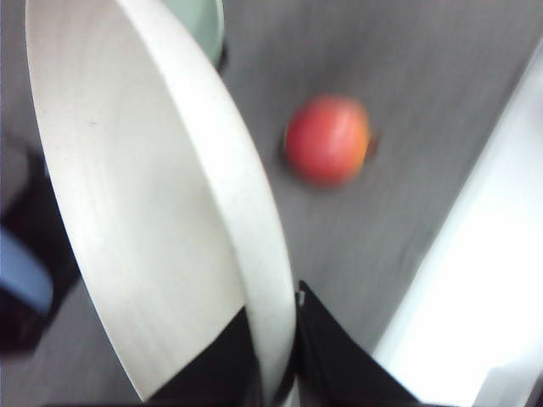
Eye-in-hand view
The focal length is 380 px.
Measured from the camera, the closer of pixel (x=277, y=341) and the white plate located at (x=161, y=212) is pixel (x=277, y=341).
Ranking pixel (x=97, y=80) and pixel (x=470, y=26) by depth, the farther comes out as pixel (x=470, y=26).
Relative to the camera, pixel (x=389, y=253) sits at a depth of 378 millimeters.
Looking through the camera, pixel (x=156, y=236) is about 187 millimeters away.
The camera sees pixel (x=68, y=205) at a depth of 228 millimeters.
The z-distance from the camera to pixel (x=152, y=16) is 84 millimeters.
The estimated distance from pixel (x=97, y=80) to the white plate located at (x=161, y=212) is 64 millimeters.
